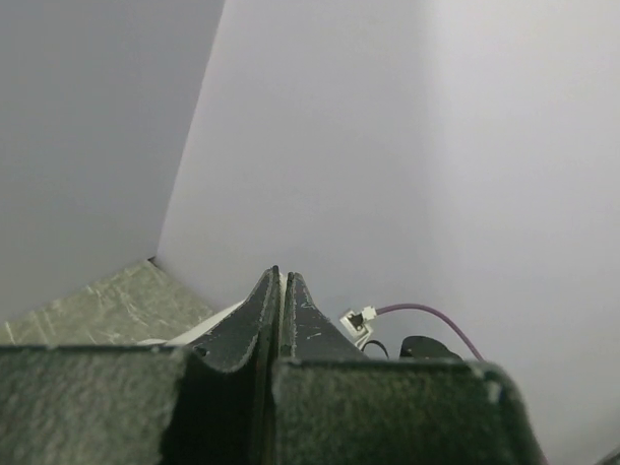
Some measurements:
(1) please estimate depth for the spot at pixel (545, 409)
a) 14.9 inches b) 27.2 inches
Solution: b)
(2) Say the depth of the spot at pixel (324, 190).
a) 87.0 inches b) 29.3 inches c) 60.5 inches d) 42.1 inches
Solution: b)
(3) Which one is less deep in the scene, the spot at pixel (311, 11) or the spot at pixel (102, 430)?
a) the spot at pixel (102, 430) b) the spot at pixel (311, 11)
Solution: a)
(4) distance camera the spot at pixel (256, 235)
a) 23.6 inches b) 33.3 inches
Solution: b)
